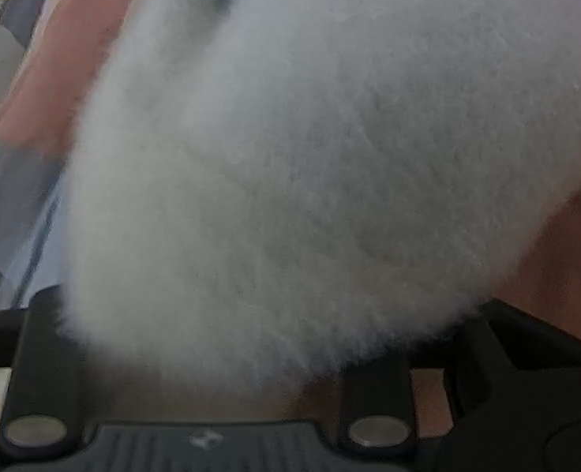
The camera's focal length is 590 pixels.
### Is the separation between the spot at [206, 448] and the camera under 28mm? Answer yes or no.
No.

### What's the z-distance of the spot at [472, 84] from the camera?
75mm.

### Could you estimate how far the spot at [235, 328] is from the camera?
79mm.

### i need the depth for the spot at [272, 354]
79mm.

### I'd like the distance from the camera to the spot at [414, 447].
63mm.

